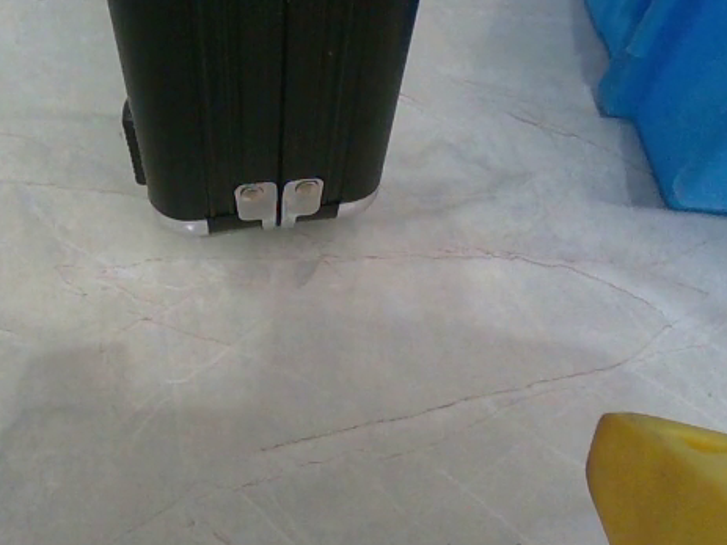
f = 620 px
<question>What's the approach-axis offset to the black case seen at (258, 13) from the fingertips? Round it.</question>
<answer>Only counting the approach direction, the black case seen at (258, 13) is forward of the fingertip plane by 6 centimeters.</answer>
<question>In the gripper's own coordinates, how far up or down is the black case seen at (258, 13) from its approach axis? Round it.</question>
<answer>The TCP, moving up or down in gripper coordinates to center on the black case seen at (258, 13), needs to go 6 centimeters up.</answer>
